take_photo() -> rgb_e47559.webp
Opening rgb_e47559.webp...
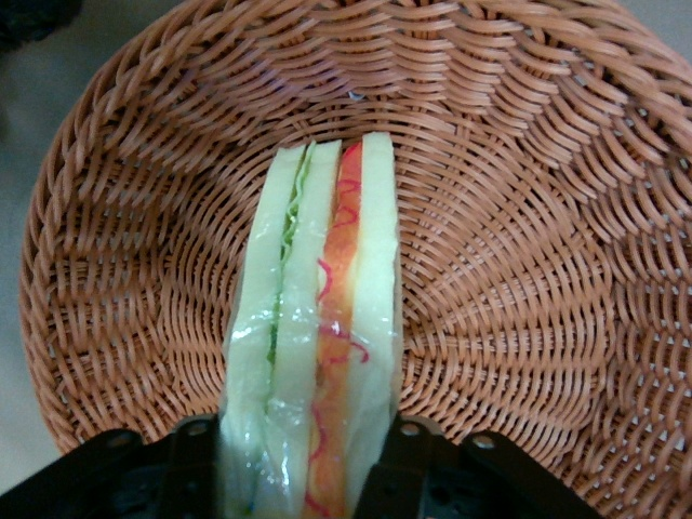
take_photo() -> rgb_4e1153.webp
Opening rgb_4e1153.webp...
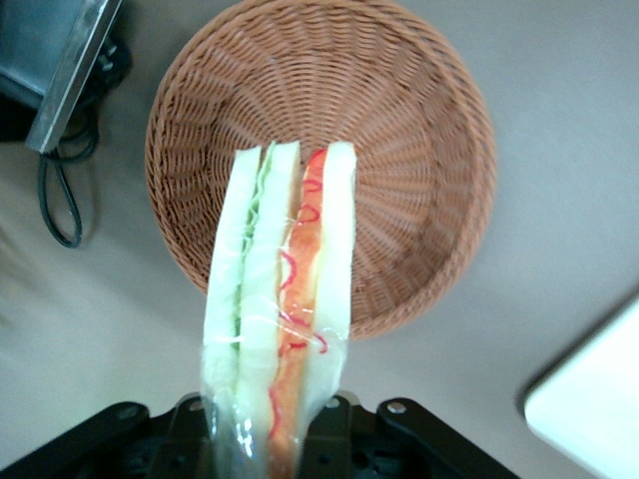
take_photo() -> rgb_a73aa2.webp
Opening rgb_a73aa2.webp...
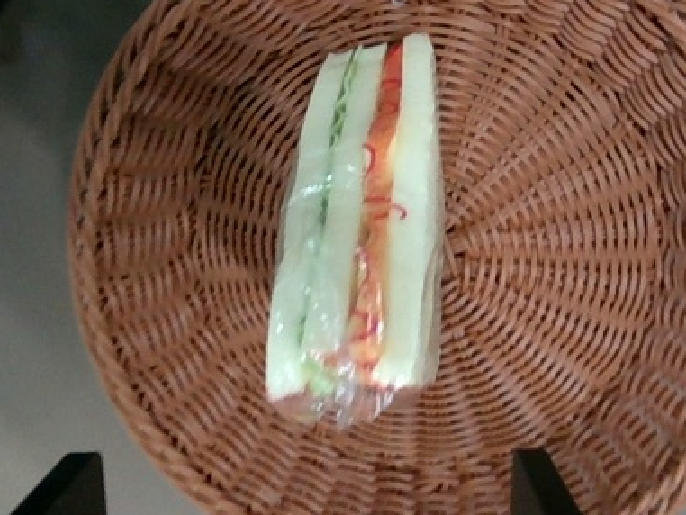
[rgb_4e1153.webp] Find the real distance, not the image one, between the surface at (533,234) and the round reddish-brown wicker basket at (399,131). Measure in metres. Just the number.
0.158
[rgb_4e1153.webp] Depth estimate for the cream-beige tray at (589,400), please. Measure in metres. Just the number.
0.395
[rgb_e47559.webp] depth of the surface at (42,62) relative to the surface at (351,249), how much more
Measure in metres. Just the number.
0.077
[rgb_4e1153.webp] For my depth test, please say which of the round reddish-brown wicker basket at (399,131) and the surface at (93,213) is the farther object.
surface at (93,213)
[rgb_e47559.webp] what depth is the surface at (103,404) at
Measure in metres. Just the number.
0.202
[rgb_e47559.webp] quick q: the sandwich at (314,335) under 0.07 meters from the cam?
No.
